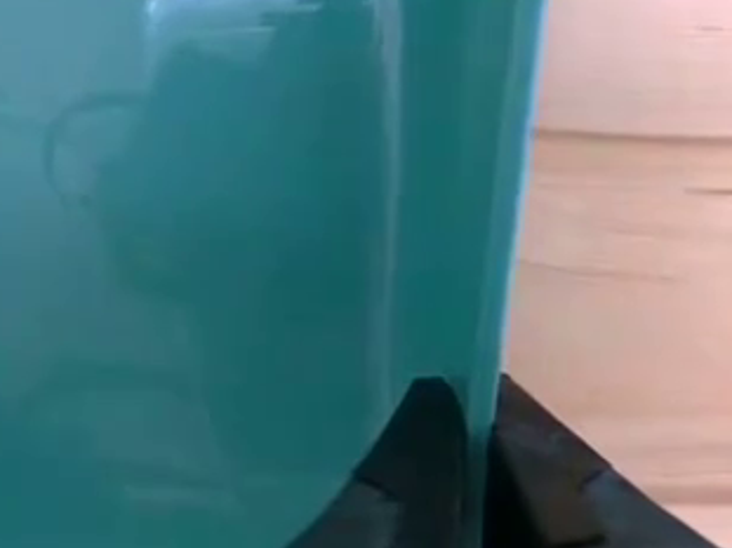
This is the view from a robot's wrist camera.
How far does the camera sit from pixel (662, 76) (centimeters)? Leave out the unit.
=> 12.7
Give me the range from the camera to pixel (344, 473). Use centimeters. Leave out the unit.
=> 14.7
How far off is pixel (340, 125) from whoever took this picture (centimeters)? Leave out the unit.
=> 12.9
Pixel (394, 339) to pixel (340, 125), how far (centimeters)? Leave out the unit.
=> 4.0
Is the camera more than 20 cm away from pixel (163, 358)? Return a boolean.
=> false
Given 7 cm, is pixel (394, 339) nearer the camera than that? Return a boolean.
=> false
